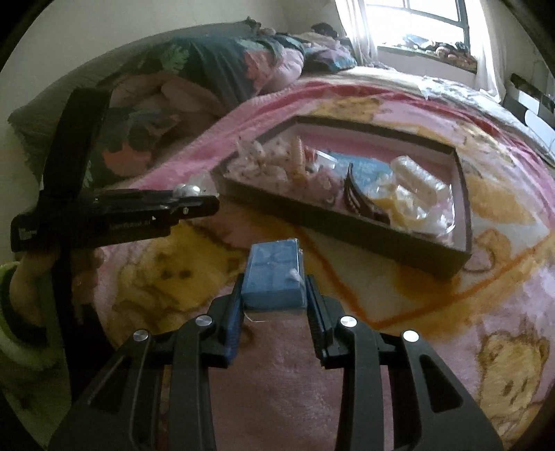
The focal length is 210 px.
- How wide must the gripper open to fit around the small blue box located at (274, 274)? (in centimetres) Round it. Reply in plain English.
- The small blue box located at (274, 274) is roughly 3 cm across.
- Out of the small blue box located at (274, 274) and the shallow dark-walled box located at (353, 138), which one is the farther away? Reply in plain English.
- Between the shallow dark-walled box located at (353, 138) and the small blue box located at (274, 274), the one that lies farther from the camera is the shallow dark-walled box.
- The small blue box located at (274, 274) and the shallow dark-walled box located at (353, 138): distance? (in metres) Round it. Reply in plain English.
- The shallow dark-walled box located at (353, 138) lies at a distance from the small blue box located at (274, 274) of about 0.32 m.
